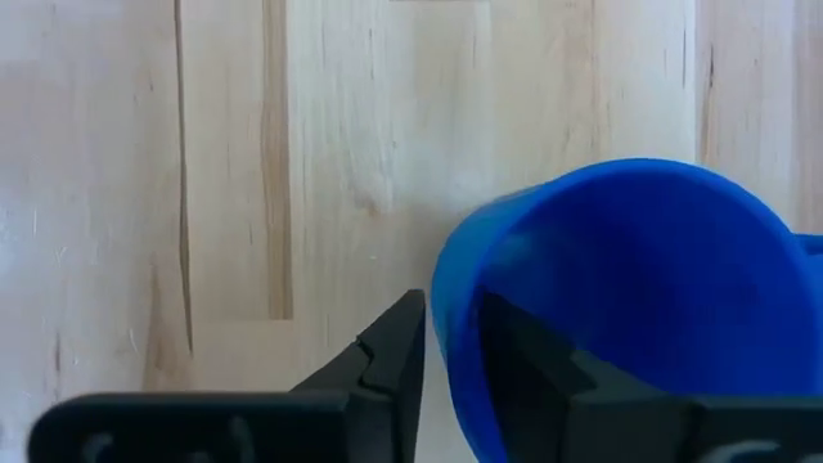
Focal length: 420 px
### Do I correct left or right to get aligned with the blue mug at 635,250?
From what I can see, right.

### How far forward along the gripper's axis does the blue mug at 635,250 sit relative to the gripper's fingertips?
4.0 centimetres forward.

